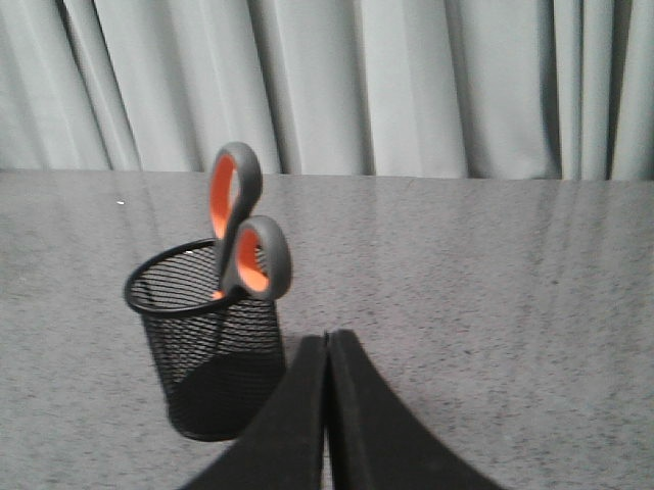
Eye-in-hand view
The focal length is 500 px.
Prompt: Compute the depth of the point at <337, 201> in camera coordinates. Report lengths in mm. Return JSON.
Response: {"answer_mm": 645}

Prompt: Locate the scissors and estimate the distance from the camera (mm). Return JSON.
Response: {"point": [240, 230], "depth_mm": 242}

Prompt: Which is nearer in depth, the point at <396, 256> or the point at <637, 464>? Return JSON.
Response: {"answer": "point at <637, 464>"}

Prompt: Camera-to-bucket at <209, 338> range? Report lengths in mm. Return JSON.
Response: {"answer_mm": 271}

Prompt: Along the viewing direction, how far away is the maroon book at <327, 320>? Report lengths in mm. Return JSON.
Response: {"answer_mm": null}

